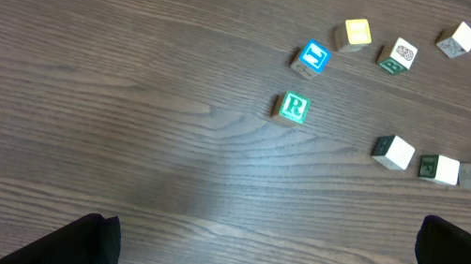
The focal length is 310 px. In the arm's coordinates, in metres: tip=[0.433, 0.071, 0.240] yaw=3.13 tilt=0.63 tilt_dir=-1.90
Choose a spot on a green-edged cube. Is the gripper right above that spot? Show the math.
Green-edged cube: pixel (293, 105)
Going straight down, the gripper lands at: (202, 186)
Error right in the image ≈ 0.092 m
Error up in the image ≈ 0.089 m
Image right, in the arm's axes = (cos(yaw), sin(yaw)) = (cos(3.13), sin(3.13)) = (-1.000, 0.012)
Image up, in the arm's axes = (-sin(yaw), cos(yaw)) = (-0.012, -1.000)
Move = error right × image right + error up × image up = 0.092 × (-1.000, 0.012) + 0.089 × (-0.012, -1.000) = (-0.093, -0.088) m
Target = tip + move = (0.433, 0.071) + (-0.093, -0.088) = (0.340, -0.017) m
Length of the move = √((-0.093)² + (-0.088)²) = 0.128 m
Lined up (within 0.02 m)? 0.128 ≥ 0.02, so no
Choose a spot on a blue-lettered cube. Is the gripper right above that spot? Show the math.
Blue-lettered cube: pixel (313, 57)
Going straight down, the gripper lands at: (202, 186)
Error right in the image ≈ 0.116 m
Error up in the image ≈ 0.145 m
Image right, in the arm's axes = (cos(yaw), sin(yaw)) = (cos(3.13), sin(3.13)) = (-1.000, 0.012)
Image up, in the arm's axes = (-sin(yaw), cos(yaw)) = (-0.012, -1.000)
Move = error right × image right + error up × image up = 0.116 × (-1.000, 0.012) + 0.145 × (-0.012, -1.000) = (-0.118, -0.144) m
Target = tip + move = (0.433, 0.071) + (-0.118, -0.144) = (0.315, -0.073) m
Length of the move = √((-0.118)² + (-0.144)²) = 0.186 m
Lined up (within 0.02 m)? 0.186 ≥ 0.02, so no
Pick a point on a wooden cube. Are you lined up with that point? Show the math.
Wooden cube: pixel (457, 39)
Going straight down, the gripper lands at: (202, 186)
Error right in the image ≈ 0.319 m
Error up in the image ≈ 0.189 m
Image right, in the arm's axes = (cos(yaw), sin(yaw)) = (cos(3.13), sin(3.13)) = (-1.000, 0.012)
Image up, in the arm's axes = (-sin(yaw), cos(yaw)) = (-0.012, -1.000)
Move = error right × image right + error up × image up = 0.319 × (-1.000, 0.012) + 0.189 × (-0.012, -1.000) = (-0.321, -0.185) m
Target = tip + move = (0.433, 0.071) + (-0.321, -0.185) = (0.112, -0.114) m
Length of the move = √((-0.321)² + (-0.185)²) = 0.370 m
Lined up (within 0.02 m)? 0.370 ≥ 0.02, so no
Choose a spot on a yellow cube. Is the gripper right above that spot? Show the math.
Yellow cube: pixel (353, 31)
Going straight down, the gripper lands at: (202, 186)
Error right in the image ≈ 0.167 m
Error up in the image ≈ 0.182 m
Image right, in the arm's axes = (cos(yaw), sin(yaw)) = (cos(3.13), sin(3.13)) = (-1.000, 0.012)
Image up, in the arm's axes = (-sin(yaw), cos(yaw)) = (-0.012, -1.000)
Move = error right × image right + error up × image up = 0.167 × (-1.000, 0.012) + 0.182 × (-0.012, -1.000) = (-0.169, -0.180) m
Target = tip + move = (0.433, 0.071) + (-0.169, -0.180) = (0.264, -0.109) m
Length of the move = √((-0.169)² + (-0.180)²) = 0.247 m
Lined up (within 0.02 m)? 0.247 ≥ 0.02, so no
